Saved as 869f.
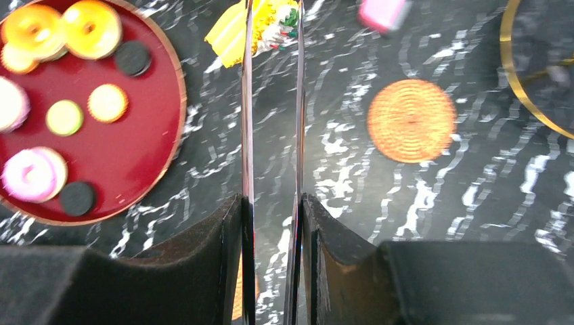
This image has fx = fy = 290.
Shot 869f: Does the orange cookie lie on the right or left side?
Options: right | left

right

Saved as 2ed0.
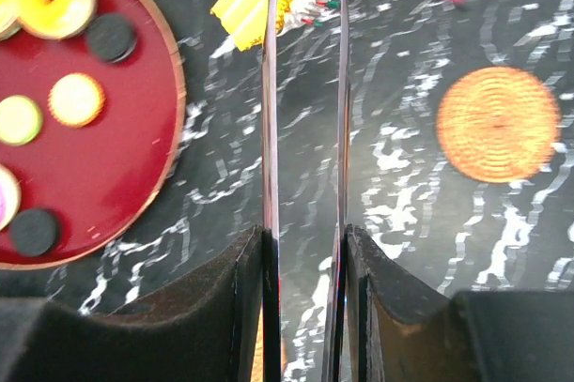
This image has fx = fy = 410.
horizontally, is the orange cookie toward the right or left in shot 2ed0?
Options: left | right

right

